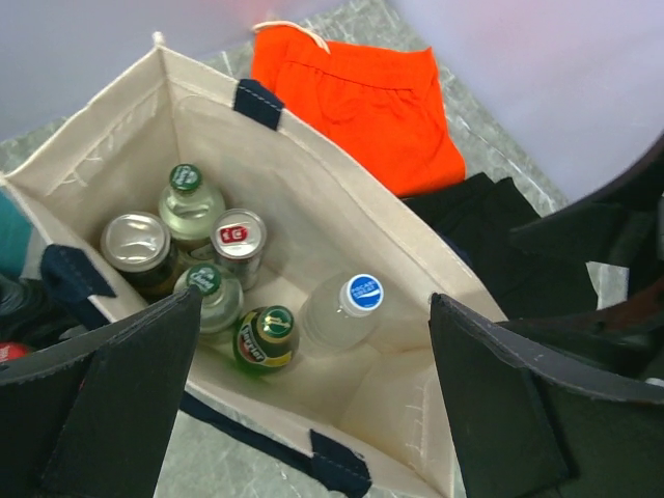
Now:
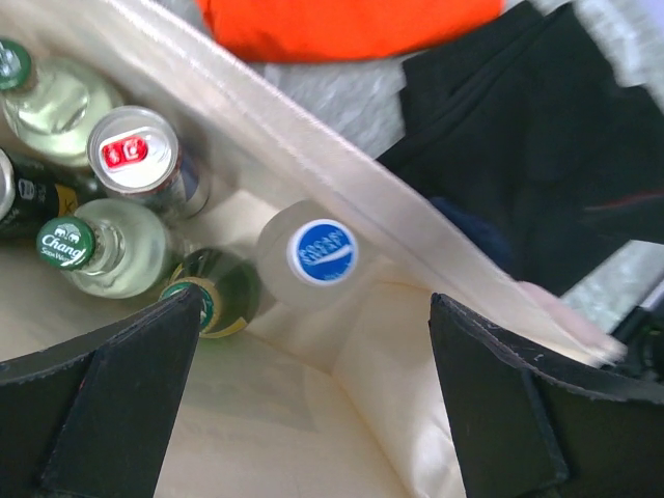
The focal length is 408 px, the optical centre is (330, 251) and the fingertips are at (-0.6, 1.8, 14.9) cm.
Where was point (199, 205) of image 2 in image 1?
[251, 284]
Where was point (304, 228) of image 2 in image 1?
[352, 279]
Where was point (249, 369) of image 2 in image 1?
[273, 411]
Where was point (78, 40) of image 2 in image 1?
[219, 166]
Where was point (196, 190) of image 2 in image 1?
[257, 271]
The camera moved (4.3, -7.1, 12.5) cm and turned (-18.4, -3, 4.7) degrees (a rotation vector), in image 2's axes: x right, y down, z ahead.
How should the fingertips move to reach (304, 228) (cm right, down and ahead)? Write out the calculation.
Same point in image 1: (352, 279)
Lens distortion: small
Without the rotation = (352, 279) rotated by (18.4, 3, -4.7) degrees = (371, 143)
Parallax in y = 143 - 228 = -85 px
Pixels from centre = 143 - 251 = -108 px
Depth = (focal length * move down - pixels from centre * move ahead) / parallax = (408 * (-7.1) - (-108) * 12.5) / (-85) = (-2896.8 - (-1350)) / (-85) = -1546.8 / (-85) = 18.2 cm
Right of the camera = (x - centre x) * depth / focal length = (304 - 330) * 18.2 / 408 = -1.2 cm
Down from the camera = (y - centre y) * depth / focal length = (228 - 251) * 18.2 / 408 = -1.0 cm
Offset = (right, down, depth) - fingertips = (-1.2, -1.0, 18.2) - (-0.6, 1.8, 14.9) = (-0.6, -2.8, 3.3) cm
Is that point where the fingertips would close? no
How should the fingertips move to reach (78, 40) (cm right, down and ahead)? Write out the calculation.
Same point in image 1: (219, 166)
Lens distortion: small
Without the rotation = (219, 166) rotated by (18.4, 3, -4.7) degrees = (216, 27)
Parallax in x = 216 - 78 = 138 px
Pixels from centre = 216 - 330 = -114 px
Depth = (focal length * move right - pixels from centre * move ahead) / parallax = (408 * 4.3 - (-114) * 12.5) / 138 = (1754.4 - (-1425)) / 138 = 3179.4 / 138 = 23.0 cm
Right of the camera: about -14.5 cm
Down from the camera: about -12.1 cm
Offset = (right, down, depth) - fingertips = (-14.5, -12.1, 23.0) - (-0.6, 1.8, 14.9) = (-13.9, -13.9, 8.1) cm
Is that point where the fingertips would close? no
